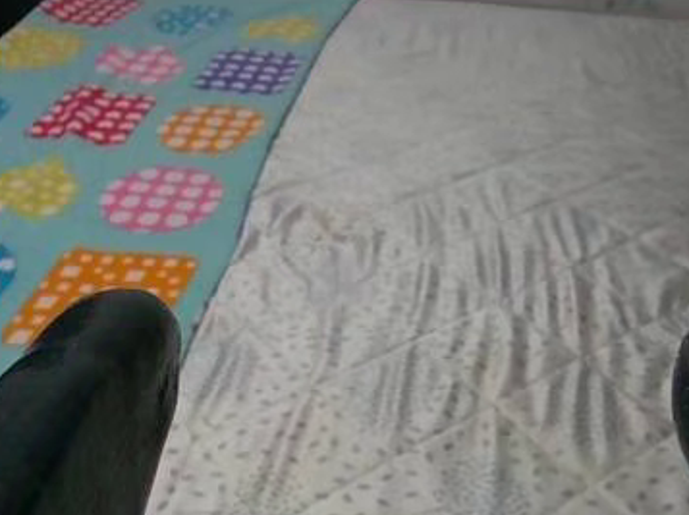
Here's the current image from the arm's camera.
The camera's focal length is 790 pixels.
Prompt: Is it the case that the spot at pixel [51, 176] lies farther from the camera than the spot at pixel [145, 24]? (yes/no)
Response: No

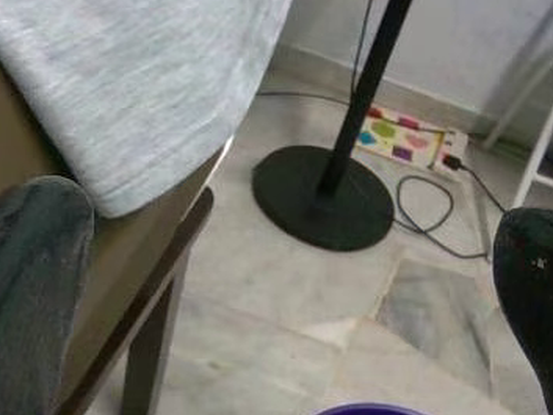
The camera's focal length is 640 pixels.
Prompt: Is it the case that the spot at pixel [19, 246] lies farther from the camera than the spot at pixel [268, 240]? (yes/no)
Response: No

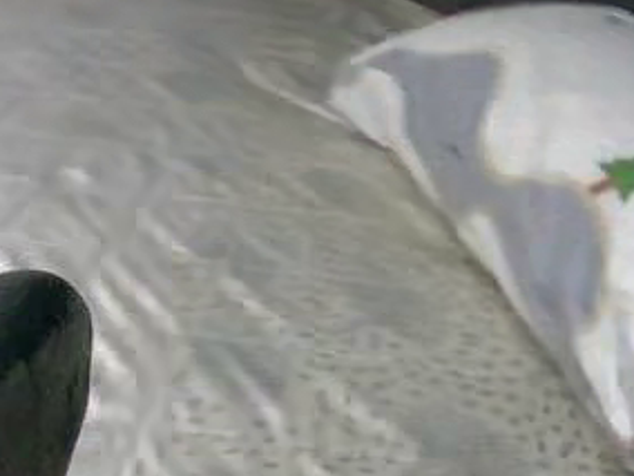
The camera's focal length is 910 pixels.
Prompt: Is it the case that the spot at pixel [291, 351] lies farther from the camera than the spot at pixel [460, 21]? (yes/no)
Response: No

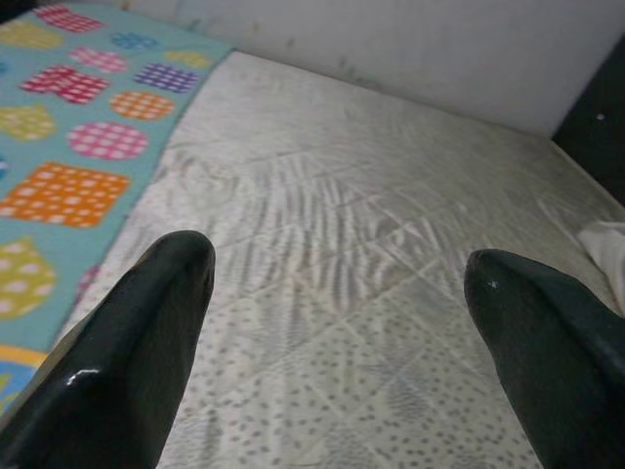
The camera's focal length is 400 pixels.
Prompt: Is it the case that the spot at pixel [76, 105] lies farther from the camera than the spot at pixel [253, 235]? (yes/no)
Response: Yes

